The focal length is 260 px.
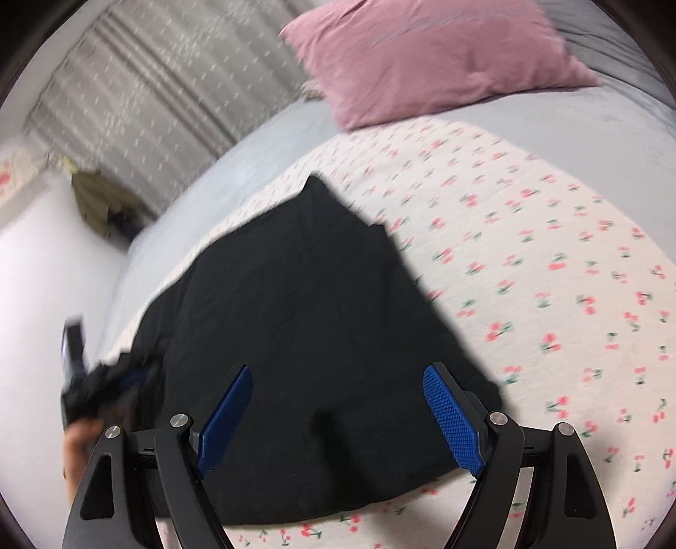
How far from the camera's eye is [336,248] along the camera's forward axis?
23.5 cm

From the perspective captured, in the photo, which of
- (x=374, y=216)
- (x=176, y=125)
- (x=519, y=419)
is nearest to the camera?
(x=519, y=419)

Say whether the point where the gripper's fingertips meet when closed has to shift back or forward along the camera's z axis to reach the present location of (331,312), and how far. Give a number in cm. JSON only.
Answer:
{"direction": "forward", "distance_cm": 7.4}

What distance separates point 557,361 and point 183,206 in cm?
119.7

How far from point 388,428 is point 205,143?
7.632ft

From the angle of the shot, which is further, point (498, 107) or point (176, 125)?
point (176, 125)

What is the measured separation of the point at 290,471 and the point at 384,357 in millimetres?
99

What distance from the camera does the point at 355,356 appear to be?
173mm

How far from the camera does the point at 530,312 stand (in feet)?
0.47

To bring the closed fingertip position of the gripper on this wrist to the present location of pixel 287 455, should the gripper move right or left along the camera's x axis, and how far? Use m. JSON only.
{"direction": "left", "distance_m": 0.035}

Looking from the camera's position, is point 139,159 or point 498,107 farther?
point 139,159

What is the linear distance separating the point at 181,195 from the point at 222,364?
4.221ft

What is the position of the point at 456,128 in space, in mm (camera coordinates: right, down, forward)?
(169, -242, 293)

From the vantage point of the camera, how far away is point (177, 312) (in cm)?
33.4

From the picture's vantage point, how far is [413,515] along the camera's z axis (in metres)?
0.11

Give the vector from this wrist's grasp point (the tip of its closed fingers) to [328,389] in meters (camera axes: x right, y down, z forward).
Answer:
(-0.009, 0.027, 0.039)

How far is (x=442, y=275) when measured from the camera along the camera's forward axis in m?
0.20

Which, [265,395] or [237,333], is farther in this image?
[237,333]

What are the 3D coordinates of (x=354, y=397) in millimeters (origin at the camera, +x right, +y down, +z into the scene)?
(9, 64, 156)

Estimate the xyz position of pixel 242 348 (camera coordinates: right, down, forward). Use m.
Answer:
(-0.090, 0.049, 0.228)

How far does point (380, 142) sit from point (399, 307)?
32.1 cm

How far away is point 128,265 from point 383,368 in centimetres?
147.9

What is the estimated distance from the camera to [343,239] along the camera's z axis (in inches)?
9.38

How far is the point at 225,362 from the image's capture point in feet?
0.76

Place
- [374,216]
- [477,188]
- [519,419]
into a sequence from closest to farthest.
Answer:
[519,419]
[477,188]
[374,216]

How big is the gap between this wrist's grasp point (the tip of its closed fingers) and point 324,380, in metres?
0.05

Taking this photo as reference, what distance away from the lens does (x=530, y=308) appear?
146 millimetres
